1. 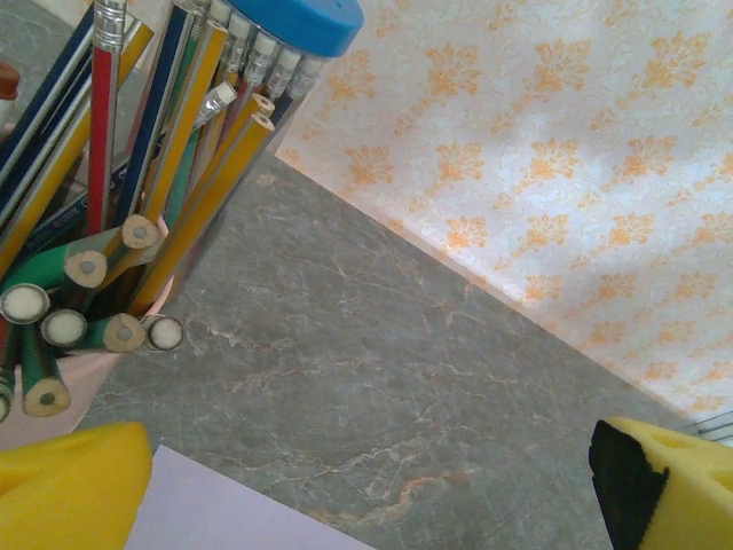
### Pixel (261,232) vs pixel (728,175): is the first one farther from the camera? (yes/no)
no

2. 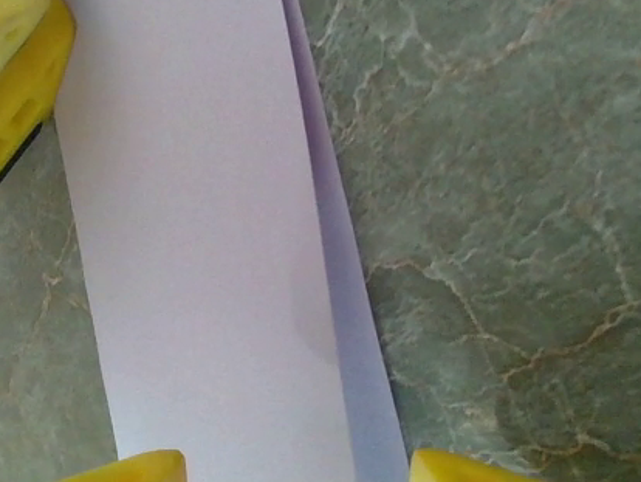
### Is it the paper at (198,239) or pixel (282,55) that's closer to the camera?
pixel (282,55)

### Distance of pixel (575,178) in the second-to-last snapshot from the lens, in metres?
0.475 meters

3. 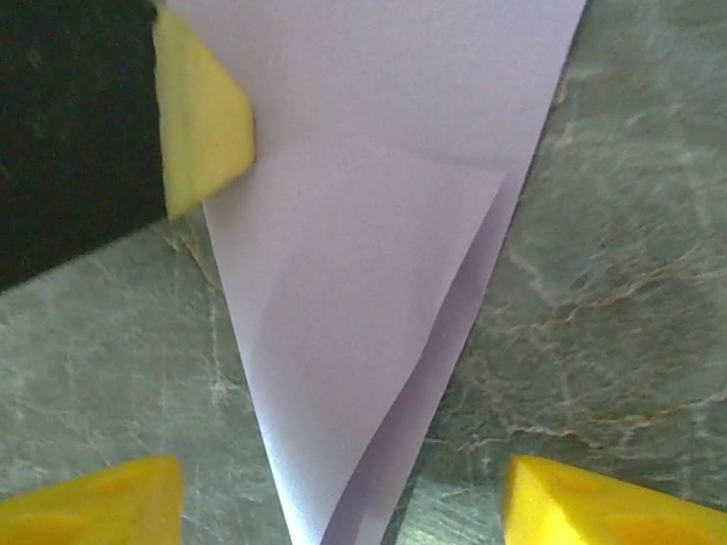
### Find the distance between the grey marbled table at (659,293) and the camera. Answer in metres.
0.097 meters

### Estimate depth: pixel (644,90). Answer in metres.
0.098 meters

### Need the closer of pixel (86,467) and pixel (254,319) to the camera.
pixel (254,319)

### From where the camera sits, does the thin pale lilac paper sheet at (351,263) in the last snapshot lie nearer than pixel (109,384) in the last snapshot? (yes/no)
yes

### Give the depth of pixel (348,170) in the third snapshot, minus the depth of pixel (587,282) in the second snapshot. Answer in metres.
0.035 meters

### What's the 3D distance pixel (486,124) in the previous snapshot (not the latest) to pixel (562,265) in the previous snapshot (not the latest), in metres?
0.023 meters

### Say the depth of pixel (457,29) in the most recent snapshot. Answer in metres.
0.110 meters

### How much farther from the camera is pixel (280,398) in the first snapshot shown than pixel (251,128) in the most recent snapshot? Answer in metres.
0.178 meters

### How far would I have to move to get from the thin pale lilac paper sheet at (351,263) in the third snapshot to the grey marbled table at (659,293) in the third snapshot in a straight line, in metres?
0.058 meters

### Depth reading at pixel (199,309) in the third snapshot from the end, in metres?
0.301 meters

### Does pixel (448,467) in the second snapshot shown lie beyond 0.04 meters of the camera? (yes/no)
yes

